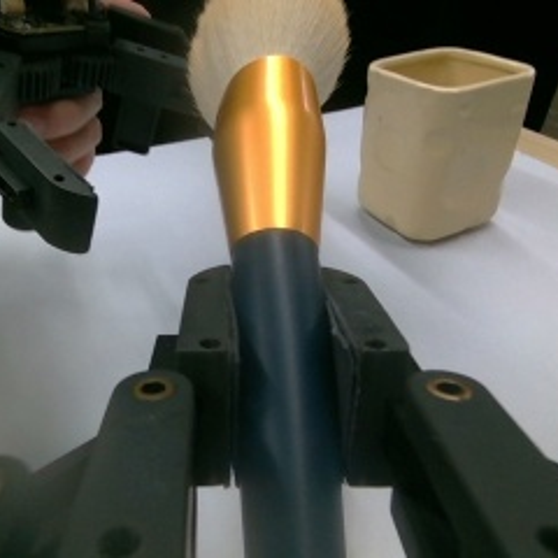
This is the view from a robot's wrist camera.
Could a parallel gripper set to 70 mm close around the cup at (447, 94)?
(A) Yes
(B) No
B
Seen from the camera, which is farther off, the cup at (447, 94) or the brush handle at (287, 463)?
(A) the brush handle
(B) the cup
B
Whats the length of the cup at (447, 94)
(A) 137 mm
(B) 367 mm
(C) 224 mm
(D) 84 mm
A
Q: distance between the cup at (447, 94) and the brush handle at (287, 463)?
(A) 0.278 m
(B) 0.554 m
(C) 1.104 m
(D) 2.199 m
A
